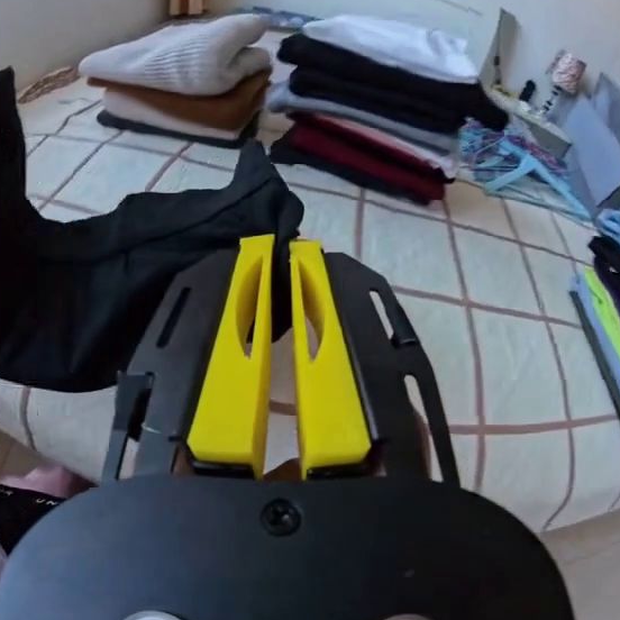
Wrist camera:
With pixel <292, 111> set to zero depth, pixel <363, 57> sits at -10.1 cm.
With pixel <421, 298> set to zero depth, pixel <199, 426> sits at -36.8 cm.
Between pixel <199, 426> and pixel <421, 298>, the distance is 41.2 cm.
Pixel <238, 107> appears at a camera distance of 48.3 cm.
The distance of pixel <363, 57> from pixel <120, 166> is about 44.6 cm.
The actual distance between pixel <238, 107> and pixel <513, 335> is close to 59.8 cm.
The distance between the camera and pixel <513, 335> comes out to 43.1 cm.
